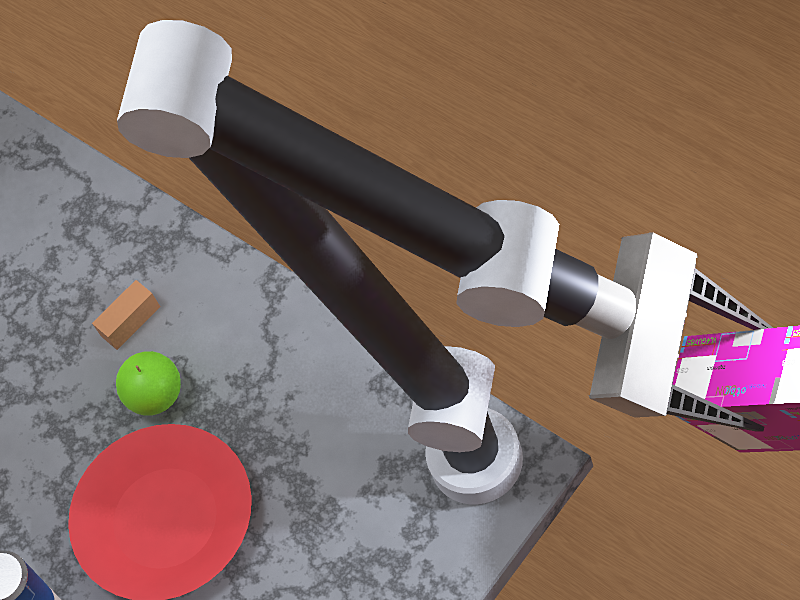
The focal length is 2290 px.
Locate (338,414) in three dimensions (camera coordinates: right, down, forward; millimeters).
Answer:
(-60, 111, 2214)

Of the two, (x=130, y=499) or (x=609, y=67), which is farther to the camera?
(x=609, y=67)

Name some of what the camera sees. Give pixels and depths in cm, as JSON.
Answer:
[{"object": "block", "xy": [126, 314], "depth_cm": 227.4}]

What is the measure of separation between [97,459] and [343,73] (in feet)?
4.479

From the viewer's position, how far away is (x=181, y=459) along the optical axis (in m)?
2.215

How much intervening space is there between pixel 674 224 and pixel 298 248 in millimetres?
1562

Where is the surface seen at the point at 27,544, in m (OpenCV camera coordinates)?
(-0.361, 0.237, 2.214)

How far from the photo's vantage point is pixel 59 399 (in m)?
2.279

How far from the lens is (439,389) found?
1972 millimetres

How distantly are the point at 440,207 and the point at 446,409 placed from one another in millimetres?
362

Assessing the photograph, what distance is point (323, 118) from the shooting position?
3.440 m

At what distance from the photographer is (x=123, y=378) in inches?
87.19

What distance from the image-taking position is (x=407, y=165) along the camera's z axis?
3375mm

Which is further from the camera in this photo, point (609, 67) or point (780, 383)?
point (609, 67)

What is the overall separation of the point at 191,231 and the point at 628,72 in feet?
3.949

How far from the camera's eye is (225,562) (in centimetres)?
214.2

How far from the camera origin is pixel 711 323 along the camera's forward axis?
10.392 feet

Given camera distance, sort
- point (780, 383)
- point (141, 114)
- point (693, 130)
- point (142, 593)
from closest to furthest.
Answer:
point (141, 114), point (780, 383), point (142, 593), point (693, 130)
